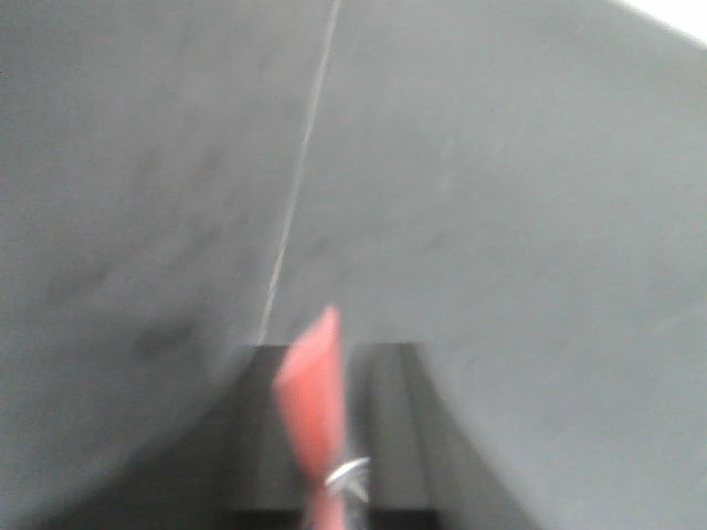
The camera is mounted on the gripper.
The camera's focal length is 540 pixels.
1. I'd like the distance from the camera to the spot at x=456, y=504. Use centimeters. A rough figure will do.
Maybe 6 centimeters.
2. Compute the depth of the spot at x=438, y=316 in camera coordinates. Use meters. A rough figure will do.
I'd say 0.23 meters.
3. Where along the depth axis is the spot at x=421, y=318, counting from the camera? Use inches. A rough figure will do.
The camera is 9 inches from the spot at x=421, y=318.
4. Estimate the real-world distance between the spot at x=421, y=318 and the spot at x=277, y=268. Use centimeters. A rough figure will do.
About 6 centimeters.
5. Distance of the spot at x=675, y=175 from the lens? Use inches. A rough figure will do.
The depth is 12 inches.
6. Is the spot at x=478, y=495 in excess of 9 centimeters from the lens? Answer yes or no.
no
